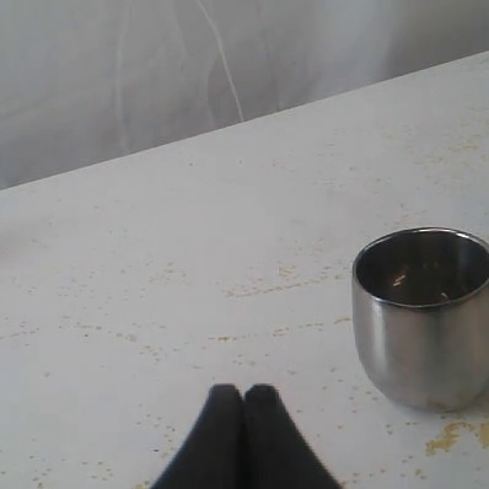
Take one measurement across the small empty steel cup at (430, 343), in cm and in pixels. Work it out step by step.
Real span: about 9.2 cm
Edge pixels: (423, 227), (435, 410)
Span in the image = sqrt((435 - 423)^2 + (410 - 227)^2) = 183 px
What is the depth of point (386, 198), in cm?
49.4
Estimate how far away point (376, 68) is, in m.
0.777
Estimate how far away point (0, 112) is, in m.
0.766
